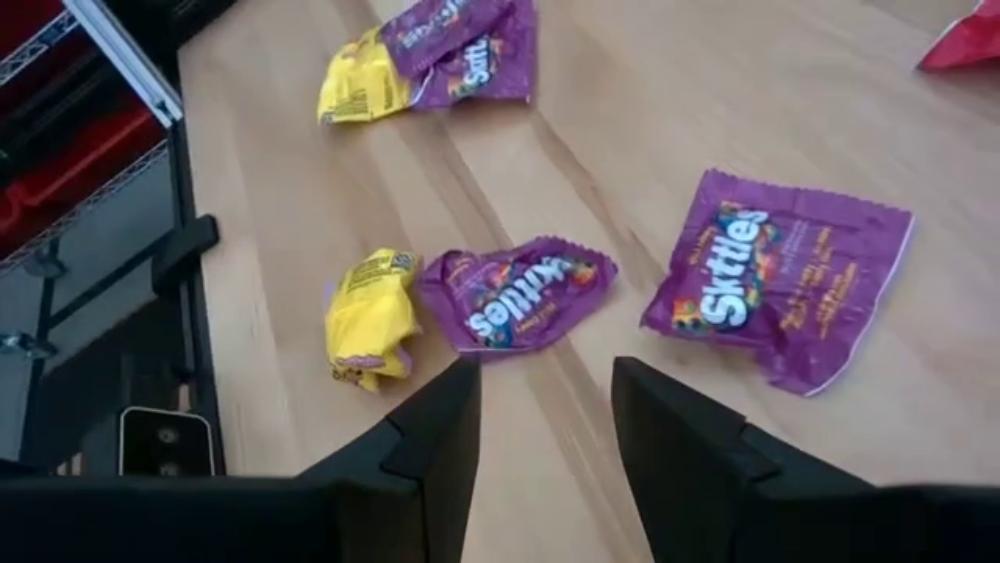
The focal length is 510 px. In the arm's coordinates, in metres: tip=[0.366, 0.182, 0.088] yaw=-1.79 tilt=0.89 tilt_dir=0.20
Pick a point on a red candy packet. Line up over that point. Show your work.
Red candy packet: pixel (966, 44)
Spot straight below the gripper: (643, 430)
Error right in the image ≈ 0.134 m
Error up in the image ≈ 0.131 m
Image right, in the arm's axes = (cos(yaw), sin(yaw)) = (cos(-1.79), sin(-1.79)) = (-0.217, -0.976)
Image up, in the arm's axes = (-sin(yaw), cos(yaw)) = (0.976, -0.217)
Move = error right · image right + error up · image up = 0.134 · (-0.217, -0.976) + 0.131 · (0.976, -0.217) = (0.099, -0.159) m
New position = tip + move = (0.366, 0.182) + (0.099, -0.159) = (0.465, 0.023) m
Length of the move = √(0.099² + (-0.159)²) = 0.187 m
Lined up to begin with (within 0.02 m)? 0.187 ≥ 0.02, so no
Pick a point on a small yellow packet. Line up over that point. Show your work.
Small yellow packet: pixel (369, 313)
Spot straight below the gripper: (643, 430)
Error right in the image ≈ -0.104 m
Error up in the image ≈ 0.050 m
Image right, in the arm's axes = (cos(yaw), sin(yaw)) = (cos(-1.79), sin(-1.79)) = (-0.217, -0.976)
Image up, in the arm's axes = (-sin(yaw), cos(yaw)) = (0.976, -0.217)
Move = error right · image right + error up · image up = -0.104 · (-0.217, -0.976) + 0.050 · (0.976, -0.217) = (0.071, 0.091) m
New position = tip + move = (0.366, 0.182) + (0.071, 0.091) = (0.437, 0.273) m
Length of the move = √(0.071² + 0.091²) = 0.115 m
Lined up to begin with (within 0.02 m)? 0.115 ≥ 0.02, so no
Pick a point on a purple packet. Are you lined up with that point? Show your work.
Purple packet: pixel (789, 251)
Spot straight below the gripper: (643, 430)
Error right in the image ≈ 0.060 m
Error up in the image ≈ 0.058 m
Image right, in the arm's axes = (cos(yaw), sin(yaw)) = (cos(-1.79), sin(-1.79)) = (-0.217, -0.976)
Image up, in the arm's axes = (-sin(yaw), cos(yaw)) = (0.976, -0.217)
Move = error right · image right + error up · image up = 0.060 · (-0.217, -0.976) + 0.058 · (0.976, -0.217) = (0.044, -0.071) m
New position = tip + move = (0.366, 0.182) + (0.044, -0.071) = (0.410, 0.111) m
Length of the move = √(0.044² + (-0.071)²) = 0.084 m
Lined up (within 0.02 m)? 0.084 ≥ 0.02, so no
